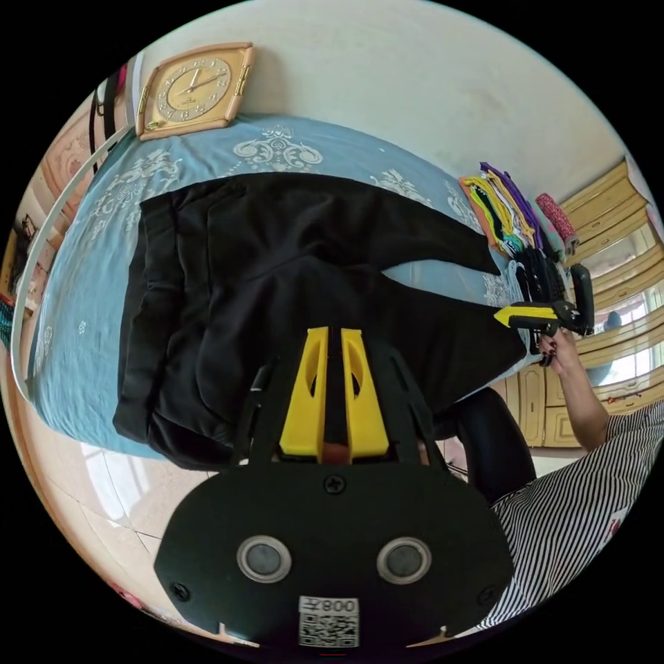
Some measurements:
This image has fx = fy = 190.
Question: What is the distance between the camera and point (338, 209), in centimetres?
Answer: 42.1 cm

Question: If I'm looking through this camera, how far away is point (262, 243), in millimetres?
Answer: 344 mm

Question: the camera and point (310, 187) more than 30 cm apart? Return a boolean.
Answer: true

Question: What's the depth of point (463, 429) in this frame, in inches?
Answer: 21.7 in

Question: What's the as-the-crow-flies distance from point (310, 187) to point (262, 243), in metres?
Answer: 0.228 m

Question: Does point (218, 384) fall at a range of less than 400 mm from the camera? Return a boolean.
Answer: true

